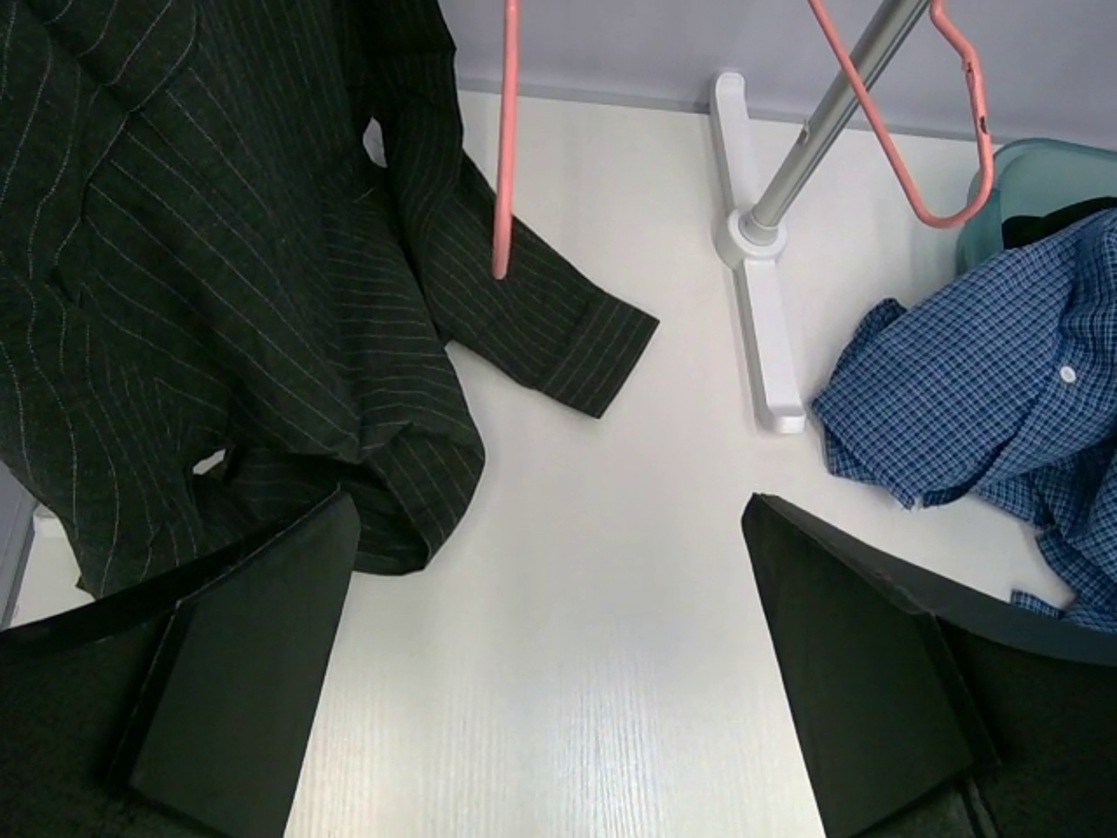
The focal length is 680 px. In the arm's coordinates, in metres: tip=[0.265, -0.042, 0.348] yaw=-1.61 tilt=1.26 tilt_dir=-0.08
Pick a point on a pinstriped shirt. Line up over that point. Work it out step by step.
Pinstriped shirt: at (222, 283)
Where the gripper would land: (484, 645)
Gap right in the image ≈ -0.117 m
Gap up in the image ≈ 0.110 m
Image right, in the arm's axes = (cos(yaw), sin(yaw)) = (cos(-1.61), sin(-1.61)) = (-0.039, -0.999)
Image up, in the arm's axes = (-sin(yaw), cos(yaw)) = (0.999, -0.039)
Move = gap right × image right + gap up × image up = -0.117 × (-0.039, -0.999) + 0.110 × (0.999, -0.039) = (0.114, 0.113) m
Target = tip + move = (0.265, -0.042) + (0.114, 0.113) = (0.379, 0.071) m
Length of the move = √(0.114² + 0.113²) = 0.161 m
Lined up already (within 0.02 m)? 0.161 ≥ 0.02, so no
